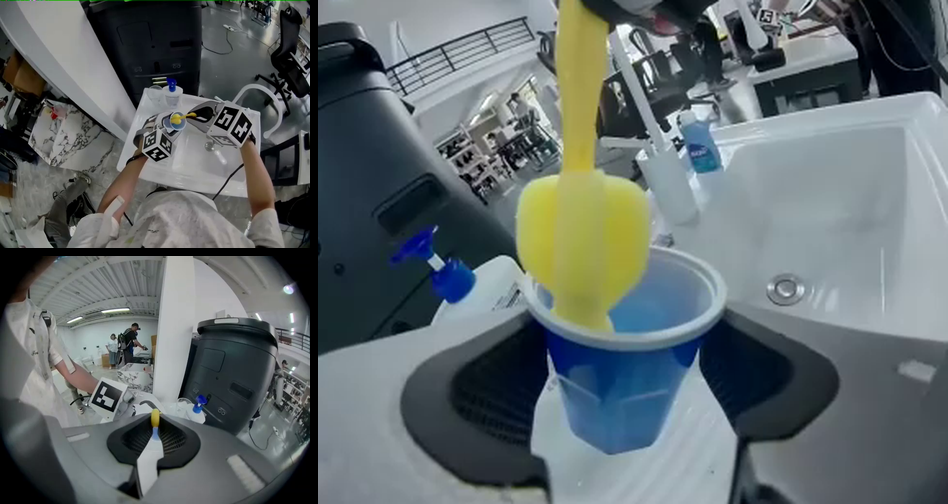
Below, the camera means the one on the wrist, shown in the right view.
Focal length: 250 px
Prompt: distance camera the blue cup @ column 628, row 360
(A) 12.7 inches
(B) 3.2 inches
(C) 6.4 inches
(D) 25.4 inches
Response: B

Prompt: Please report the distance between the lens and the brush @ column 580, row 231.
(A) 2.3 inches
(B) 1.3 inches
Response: A

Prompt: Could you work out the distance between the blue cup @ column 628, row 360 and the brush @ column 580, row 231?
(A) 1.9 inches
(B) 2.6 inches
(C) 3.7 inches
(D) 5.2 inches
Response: A

